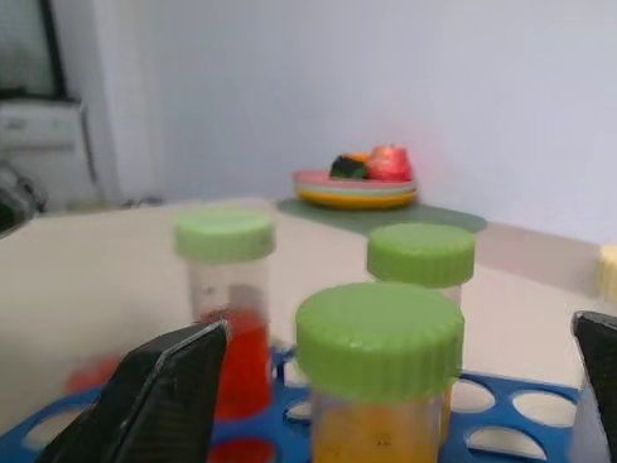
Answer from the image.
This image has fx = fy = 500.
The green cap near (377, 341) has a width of three centimetres.
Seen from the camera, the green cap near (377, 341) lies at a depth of nine centimetres.
